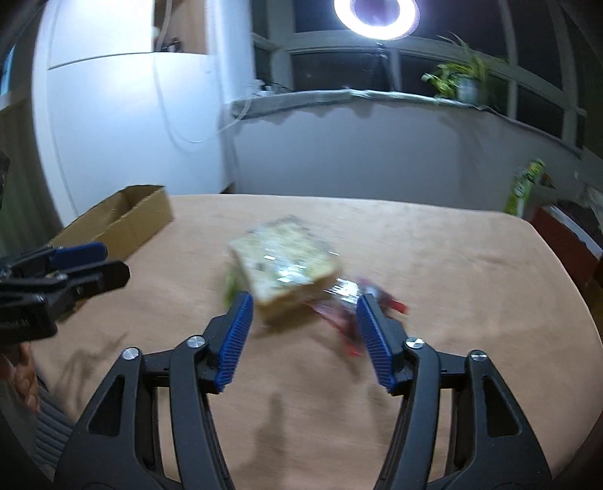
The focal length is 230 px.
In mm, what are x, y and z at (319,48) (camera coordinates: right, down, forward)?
(102, -1176, 1077)

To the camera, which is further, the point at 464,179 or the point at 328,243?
the point at 464,179

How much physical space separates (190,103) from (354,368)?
29.75 inches

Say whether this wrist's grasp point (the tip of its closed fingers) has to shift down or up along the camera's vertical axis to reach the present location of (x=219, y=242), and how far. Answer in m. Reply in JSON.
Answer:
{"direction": "up", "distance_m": 0.032}

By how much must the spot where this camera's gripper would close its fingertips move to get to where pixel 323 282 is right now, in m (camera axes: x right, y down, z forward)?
(0.016, 0.000, 0.061)

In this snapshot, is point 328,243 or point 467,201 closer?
point 328,243

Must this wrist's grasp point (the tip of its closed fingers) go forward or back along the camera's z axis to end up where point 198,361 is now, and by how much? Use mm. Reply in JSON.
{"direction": "back", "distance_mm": 62}

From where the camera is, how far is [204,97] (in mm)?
610

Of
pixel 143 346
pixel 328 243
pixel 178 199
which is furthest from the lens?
pixel 178 199

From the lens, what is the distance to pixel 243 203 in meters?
0.391

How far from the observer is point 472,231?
274 millimetres

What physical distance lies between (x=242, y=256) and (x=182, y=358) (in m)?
0.159

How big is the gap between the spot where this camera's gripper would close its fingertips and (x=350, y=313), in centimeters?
5.3

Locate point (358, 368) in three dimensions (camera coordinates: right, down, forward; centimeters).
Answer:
(4.0, 9.4, 14.6)

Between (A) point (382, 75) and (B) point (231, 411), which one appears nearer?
(B) point (231, 411)

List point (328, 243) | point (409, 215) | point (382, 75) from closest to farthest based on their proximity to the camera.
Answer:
point (328, 243) < point (409, 215) < point (382, 75)

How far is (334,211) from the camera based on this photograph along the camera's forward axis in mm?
344

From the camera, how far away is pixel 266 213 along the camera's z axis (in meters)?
0.354

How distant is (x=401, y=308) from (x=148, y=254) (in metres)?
0.325

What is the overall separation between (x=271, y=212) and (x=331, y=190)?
486 millimetres

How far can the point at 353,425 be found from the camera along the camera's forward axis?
4.32 inches

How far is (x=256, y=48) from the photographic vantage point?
36.14 inches

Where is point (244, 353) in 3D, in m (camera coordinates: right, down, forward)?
(-0.046, 0.090, 0.162)

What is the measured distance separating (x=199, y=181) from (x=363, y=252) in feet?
2.026

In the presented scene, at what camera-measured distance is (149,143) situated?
0.453m

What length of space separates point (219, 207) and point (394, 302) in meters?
0.322

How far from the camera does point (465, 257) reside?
0.233 m
